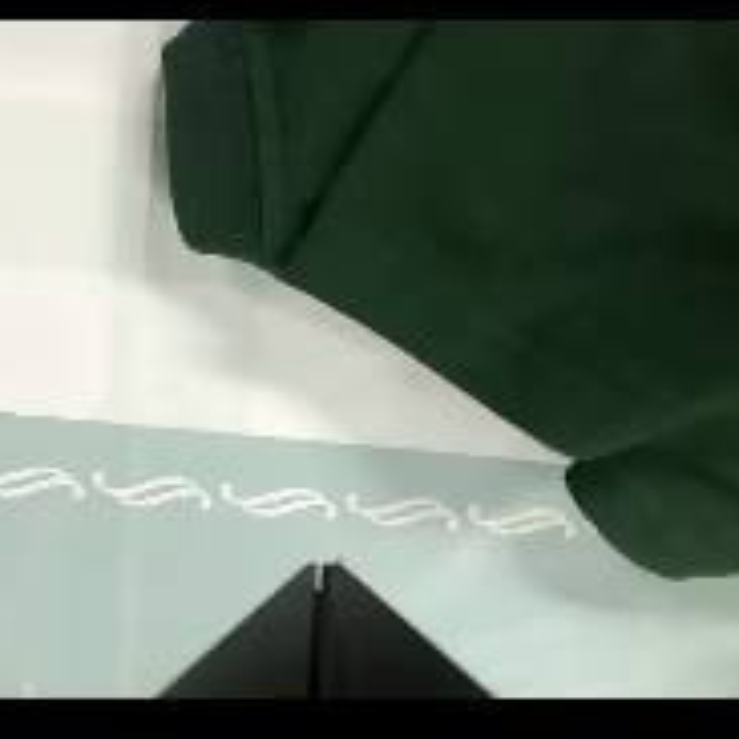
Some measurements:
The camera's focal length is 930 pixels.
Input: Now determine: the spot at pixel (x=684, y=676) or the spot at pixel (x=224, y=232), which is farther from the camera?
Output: Comparing the spot at pixel (x=684, y=676) with the spot at pixel (x=224, y=232), the object at greater depth is the spot at pixel (x=684, y=676).
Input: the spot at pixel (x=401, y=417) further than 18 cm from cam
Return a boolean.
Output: True
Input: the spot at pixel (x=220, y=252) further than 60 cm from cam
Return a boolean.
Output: False
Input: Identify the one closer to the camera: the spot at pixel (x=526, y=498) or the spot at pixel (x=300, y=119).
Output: Checking the spot at pixel (x=526, y=498) against the spot at pixel (x=300, y=119), the one with less depth is the spot at pixel (x=300, y=119).
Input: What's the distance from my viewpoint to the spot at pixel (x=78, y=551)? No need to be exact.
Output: In this image, the depth of the spot at pixel (x=78, y=551) is roughly 27 cm.
